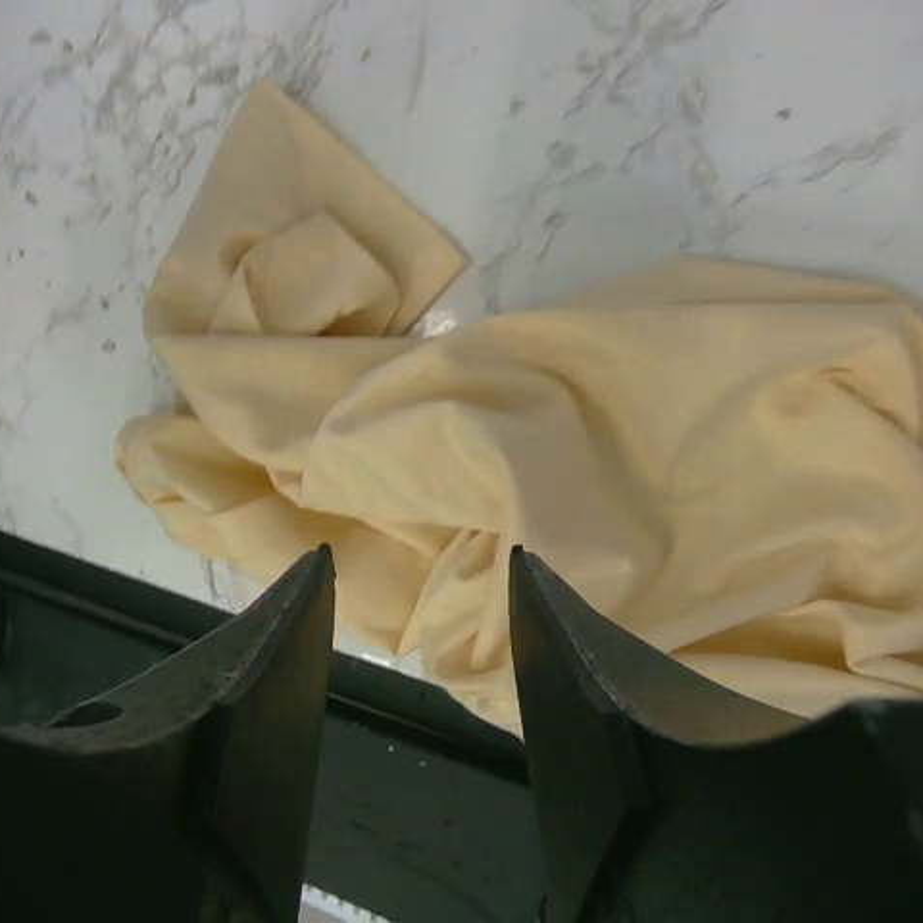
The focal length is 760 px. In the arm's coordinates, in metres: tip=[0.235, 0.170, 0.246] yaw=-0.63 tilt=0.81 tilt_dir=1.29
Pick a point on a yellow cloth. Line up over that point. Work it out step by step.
Yellow cloth: at (775, 472)
Where the gripper would land: (564, 468)
Gap right in the picture ≈ 0.084 m
Gap up in the picture ≈ -0.005 m
Picture right, in the arm's axes = (cos(yaw), sin(yaw)) = (cos(-0.63), sin(-0.63)) = (0.808, -0.589)
Picture up, in the arm's axes = (-sin(yaw), cos(yaw)) = (0.589, 0.808)
Move = gap right · picture right + gap up · picture up = 0.084 · (0.808, -0.589) + (-0.005) · (0.589, 0.808) = (0.065, -0.054) m
Target = tip + move = (0.235, 0.170) + (0.065, -0.054) = (0.300, 0.116) m
Distance to move = √(0.065² + (-0.054)²) = 0.085 m
Lined up to begin with (within 0.02 m)? 0.085 ≥ 0.02, so no
